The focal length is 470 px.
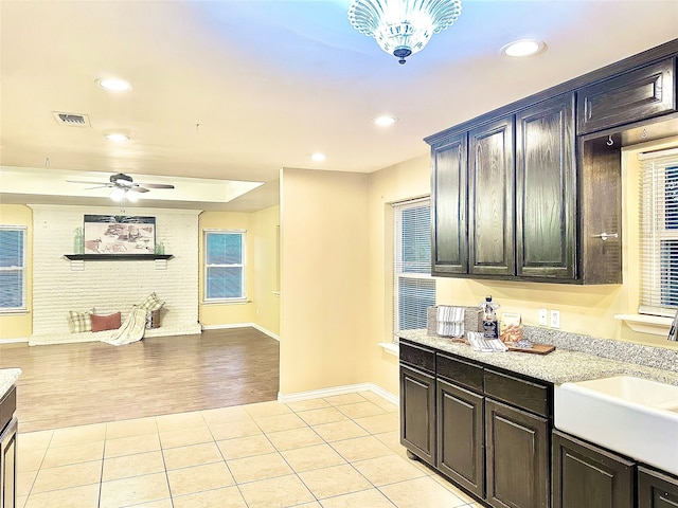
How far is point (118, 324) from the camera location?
29.2ft

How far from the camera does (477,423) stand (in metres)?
2.79

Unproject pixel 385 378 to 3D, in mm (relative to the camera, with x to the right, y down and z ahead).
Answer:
(490, 1324, 5035)

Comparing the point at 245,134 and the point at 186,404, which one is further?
the point at 186,404

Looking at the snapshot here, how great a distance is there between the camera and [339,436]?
3.99m

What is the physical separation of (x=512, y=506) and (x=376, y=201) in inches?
130

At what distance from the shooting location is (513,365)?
101 inches

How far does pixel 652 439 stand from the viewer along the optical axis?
1.83 m

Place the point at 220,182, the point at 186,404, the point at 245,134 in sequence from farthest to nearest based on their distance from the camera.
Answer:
the point at 220,182, the point at 186,404, the point at 245,134

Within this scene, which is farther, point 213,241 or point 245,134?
point 213,241

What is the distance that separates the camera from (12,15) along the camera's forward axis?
180cm

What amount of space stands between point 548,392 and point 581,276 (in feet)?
2.14

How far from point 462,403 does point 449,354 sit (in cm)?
31

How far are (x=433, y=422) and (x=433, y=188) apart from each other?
5.59 feet

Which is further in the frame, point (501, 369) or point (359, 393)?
point (359, 393)

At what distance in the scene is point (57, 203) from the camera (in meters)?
8.29

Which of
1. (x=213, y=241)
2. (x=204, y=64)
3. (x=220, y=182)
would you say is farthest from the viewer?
(x=213, y=241)

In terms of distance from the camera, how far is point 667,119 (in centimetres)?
213

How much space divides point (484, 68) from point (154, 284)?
8309 mm

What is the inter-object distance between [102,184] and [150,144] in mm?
2968

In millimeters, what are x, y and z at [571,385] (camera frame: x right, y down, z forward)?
(1084, 615, 2207)

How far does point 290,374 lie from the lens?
4.94m

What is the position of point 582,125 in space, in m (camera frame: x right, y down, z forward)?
(1.29, -0.68, 2.51)
